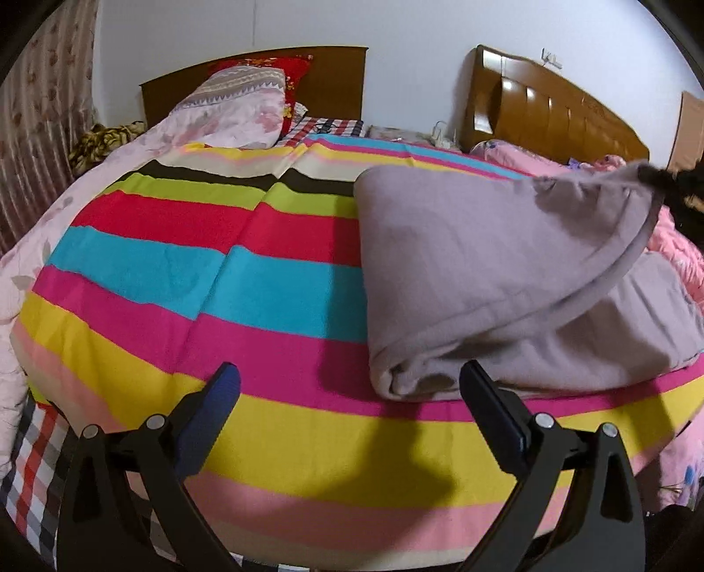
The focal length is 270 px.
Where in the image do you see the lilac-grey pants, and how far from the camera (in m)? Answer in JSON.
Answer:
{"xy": [484, 273], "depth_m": 0.139}

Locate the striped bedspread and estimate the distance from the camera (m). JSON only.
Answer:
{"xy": [220, 282], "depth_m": 0.176}

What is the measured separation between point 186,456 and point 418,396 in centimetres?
10.3

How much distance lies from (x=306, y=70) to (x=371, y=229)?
57.52 inches

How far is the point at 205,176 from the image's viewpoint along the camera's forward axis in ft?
0.955

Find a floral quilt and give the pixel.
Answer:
(58, 218)

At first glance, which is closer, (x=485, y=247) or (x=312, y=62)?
(x=485, y=247)

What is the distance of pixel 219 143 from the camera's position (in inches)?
29.06

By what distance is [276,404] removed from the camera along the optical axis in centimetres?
12.5

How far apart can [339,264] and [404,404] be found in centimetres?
11.1

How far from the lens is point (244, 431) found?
0.113m

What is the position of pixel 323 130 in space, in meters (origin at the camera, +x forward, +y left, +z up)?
(1.133, 0.132, 0.763)

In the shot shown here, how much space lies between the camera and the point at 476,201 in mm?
197

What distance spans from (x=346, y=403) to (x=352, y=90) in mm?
1580

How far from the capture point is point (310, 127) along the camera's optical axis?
115.4 centimetres

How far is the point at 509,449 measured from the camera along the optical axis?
0.062 metres

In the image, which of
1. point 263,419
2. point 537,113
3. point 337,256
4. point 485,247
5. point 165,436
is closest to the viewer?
point 165,436

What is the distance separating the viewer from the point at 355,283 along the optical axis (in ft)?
0.615

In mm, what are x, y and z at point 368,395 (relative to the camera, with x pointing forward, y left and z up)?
(132, -9, -53)

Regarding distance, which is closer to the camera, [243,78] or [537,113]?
[243,78]
